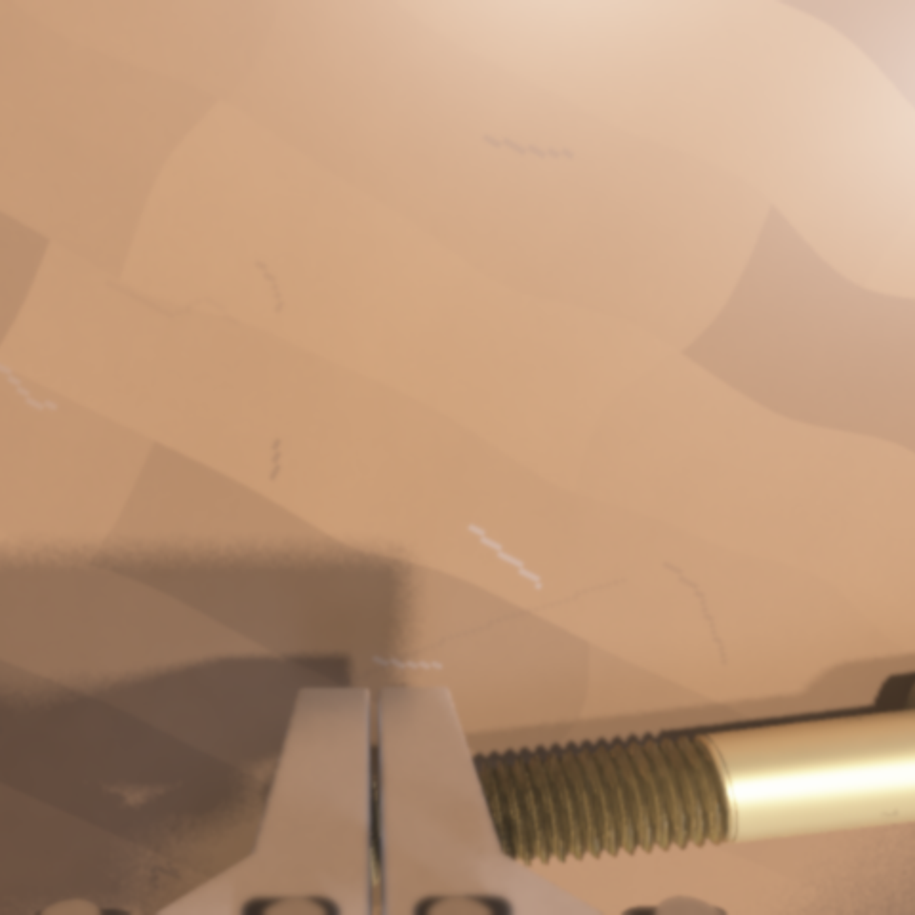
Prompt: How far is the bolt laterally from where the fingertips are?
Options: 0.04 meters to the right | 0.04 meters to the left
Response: 0.04 meters to the right

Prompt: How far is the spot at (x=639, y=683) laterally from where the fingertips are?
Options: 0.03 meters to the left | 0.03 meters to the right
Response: 0.03 meters to the right

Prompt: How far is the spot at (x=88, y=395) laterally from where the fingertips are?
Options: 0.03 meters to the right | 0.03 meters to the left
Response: 0.03 meters to the left

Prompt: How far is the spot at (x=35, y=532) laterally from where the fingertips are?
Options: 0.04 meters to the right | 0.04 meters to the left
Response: 0.04 meters to the left

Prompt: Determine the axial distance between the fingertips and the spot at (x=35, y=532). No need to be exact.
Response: 0.01 meters.

